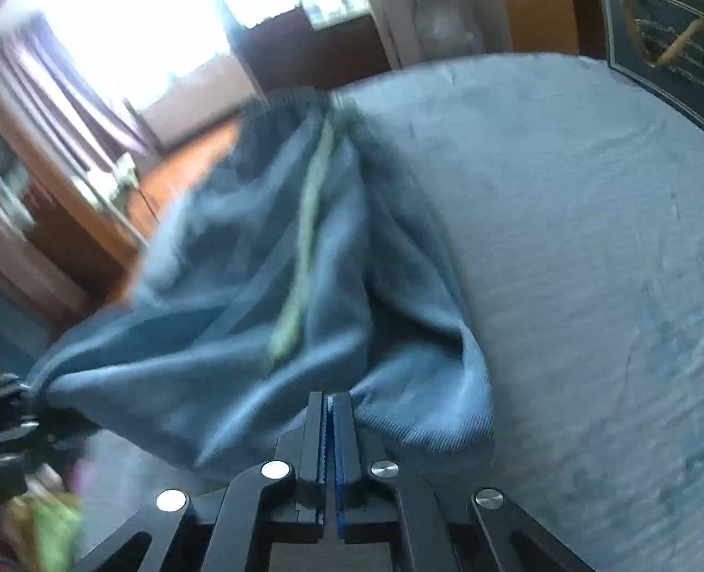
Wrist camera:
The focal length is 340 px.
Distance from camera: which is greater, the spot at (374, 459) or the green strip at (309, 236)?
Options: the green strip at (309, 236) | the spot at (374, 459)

the green strip at (309, 236)

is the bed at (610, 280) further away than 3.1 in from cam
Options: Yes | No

Yes

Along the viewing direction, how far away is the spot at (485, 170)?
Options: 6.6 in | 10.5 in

10.5 in

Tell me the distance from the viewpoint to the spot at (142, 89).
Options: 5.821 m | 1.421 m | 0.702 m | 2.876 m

2.876 m

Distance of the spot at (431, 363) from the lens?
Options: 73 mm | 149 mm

149 mm

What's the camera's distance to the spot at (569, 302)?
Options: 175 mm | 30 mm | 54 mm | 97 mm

175 mm

